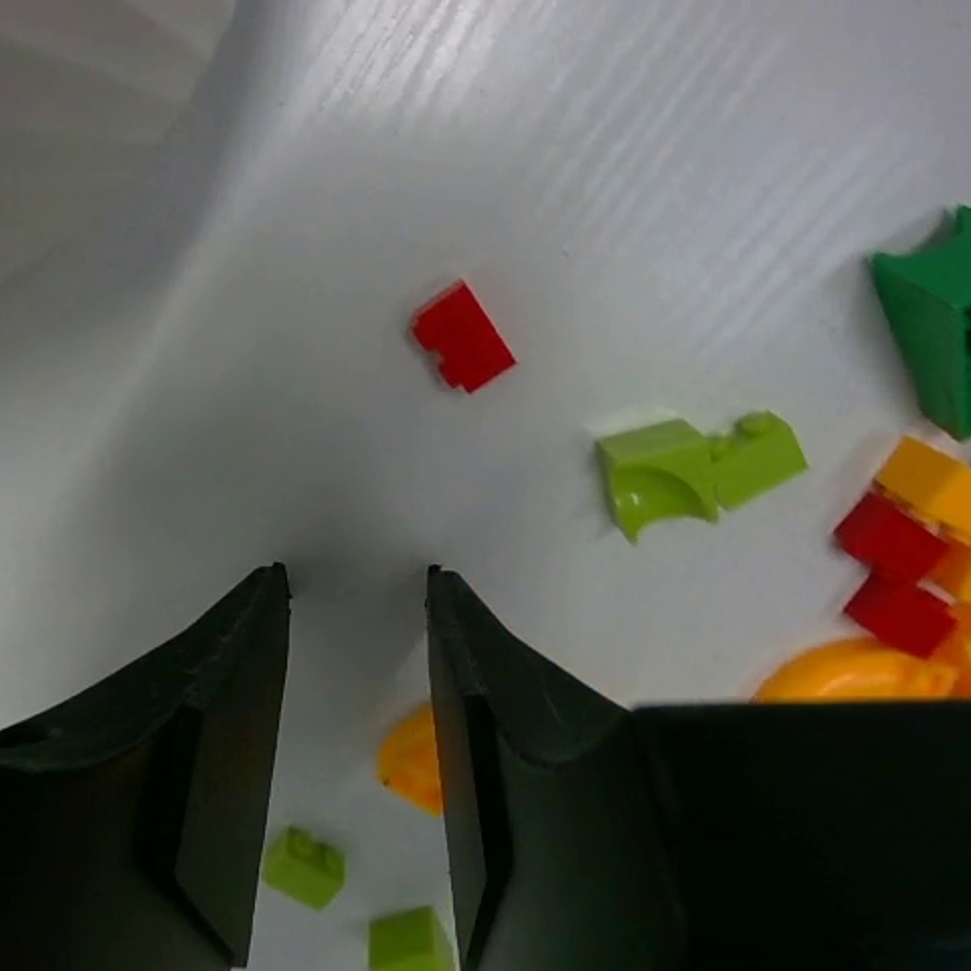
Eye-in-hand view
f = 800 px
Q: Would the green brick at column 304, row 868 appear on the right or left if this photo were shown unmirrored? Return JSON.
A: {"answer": "left"}
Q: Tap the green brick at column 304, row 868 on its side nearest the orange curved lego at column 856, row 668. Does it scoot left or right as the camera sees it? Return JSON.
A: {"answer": "left"}
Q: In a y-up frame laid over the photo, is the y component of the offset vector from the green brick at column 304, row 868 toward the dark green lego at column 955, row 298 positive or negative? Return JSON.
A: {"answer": "positive"}
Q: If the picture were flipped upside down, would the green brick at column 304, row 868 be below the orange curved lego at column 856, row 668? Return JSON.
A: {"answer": "no"}
